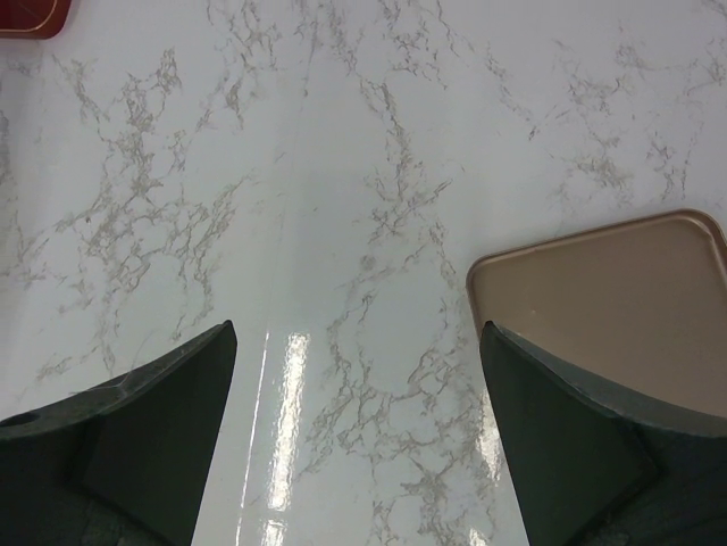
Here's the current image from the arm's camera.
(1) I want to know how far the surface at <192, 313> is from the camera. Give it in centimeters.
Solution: Roughly 39.1 centimeters.
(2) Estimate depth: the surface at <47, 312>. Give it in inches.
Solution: About 16.5 inches from the camera.
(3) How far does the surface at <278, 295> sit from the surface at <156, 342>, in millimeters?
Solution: I'd say 121 millimeters.
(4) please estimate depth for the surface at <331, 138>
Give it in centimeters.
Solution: Estimated at 39.8 centimeters.
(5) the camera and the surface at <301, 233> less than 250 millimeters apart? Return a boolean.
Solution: False
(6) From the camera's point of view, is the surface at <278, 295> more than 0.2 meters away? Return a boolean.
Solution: True
